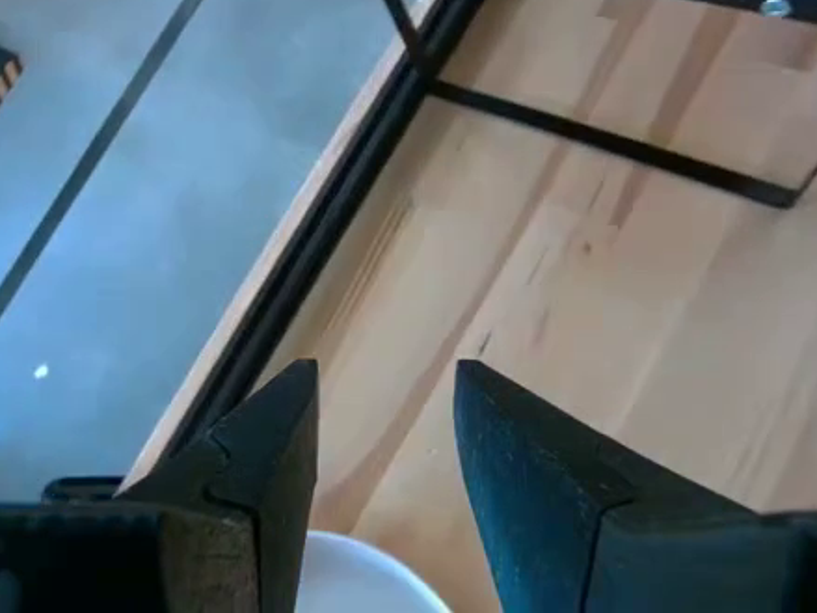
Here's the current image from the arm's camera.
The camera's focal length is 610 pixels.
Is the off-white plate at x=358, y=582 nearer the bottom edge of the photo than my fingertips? yes
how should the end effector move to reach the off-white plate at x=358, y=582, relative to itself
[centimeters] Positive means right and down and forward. (-0.1, 19.4, 14.1)
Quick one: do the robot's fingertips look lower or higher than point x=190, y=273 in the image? lower
